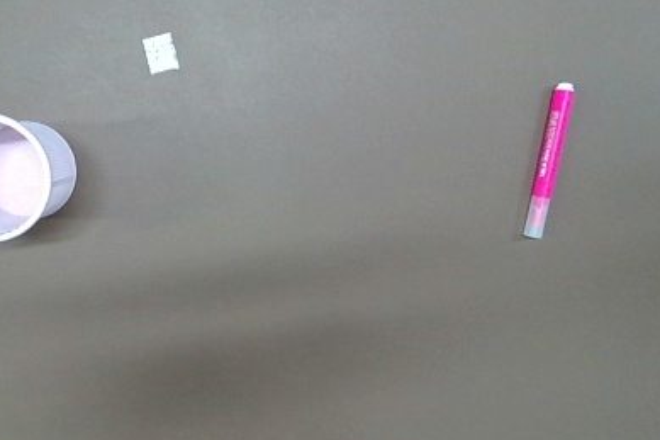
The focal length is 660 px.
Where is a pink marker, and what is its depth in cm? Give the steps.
Pixel: (560, 107)
Edge pixels: (532, 236), (566, 83)
Apparent span = sqrt((566 - 532)^2 + (236 - 83)^2) = 157 px
True span: about 13.0 cm
Depth = focal length * true span / apparent span = 660 * 13.0 / 157 = 54.6 cm
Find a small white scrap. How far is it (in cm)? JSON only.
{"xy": [160, 51], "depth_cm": 53.7}
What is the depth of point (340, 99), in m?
0.55
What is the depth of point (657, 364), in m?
0.58
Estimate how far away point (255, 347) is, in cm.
57.2
